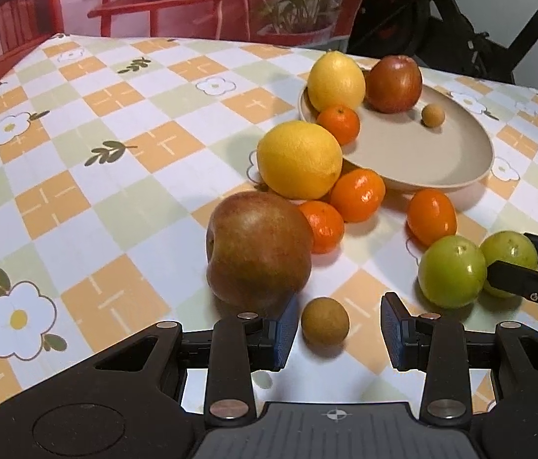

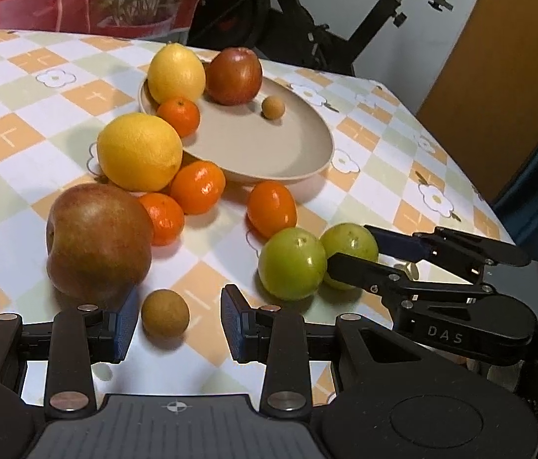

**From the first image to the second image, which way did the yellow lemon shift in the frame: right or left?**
Left

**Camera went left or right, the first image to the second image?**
Right

